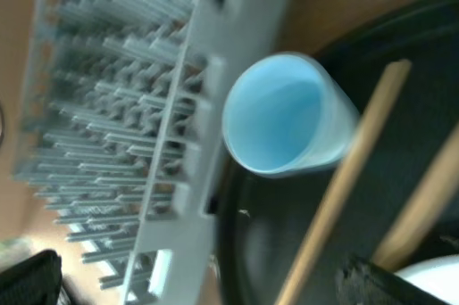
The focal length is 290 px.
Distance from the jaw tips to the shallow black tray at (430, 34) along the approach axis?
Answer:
5.7in
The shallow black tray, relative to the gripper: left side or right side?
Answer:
Right
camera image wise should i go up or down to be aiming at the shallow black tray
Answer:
Up
